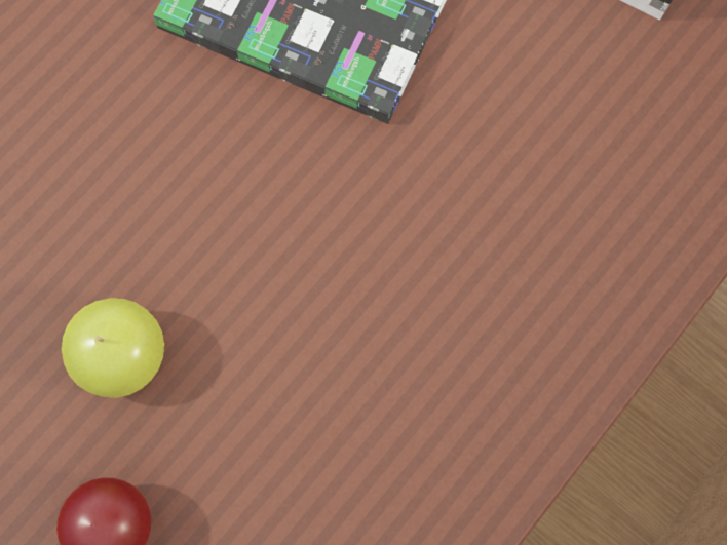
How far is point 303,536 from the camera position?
2.054 feet

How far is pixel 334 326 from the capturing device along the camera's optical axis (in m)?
0.66

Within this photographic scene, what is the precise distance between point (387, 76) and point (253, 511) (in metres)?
0.31

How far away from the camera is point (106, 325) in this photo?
59.7cm

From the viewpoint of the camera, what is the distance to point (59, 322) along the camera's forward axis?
65.6 centimetres

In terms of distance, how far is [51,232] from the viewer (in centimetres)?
67.0

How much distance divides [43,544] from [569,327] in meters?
0.37

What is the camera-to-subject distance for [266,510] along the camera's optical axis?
629 mm

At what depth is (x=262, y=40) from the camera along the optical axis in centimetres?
68.5

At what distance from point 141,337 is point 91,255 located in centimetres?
9.6

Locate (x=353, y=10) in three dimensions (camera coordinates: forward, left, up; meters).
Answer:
(0.691, 0.007, 0.188)

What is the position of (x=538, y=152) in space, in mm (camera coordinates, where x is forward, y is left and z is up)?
(687, -125, 86)

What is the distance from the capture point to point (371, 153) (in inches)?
27.00

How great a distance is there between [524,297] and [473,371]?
62 mm

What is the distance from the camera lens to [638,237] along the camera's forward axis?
67.4 cm

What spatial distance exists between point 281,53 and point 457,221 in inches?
6.76

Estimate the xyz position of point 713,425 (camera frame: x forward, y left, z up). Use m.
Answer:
(1.571, -0.567, -0.248)
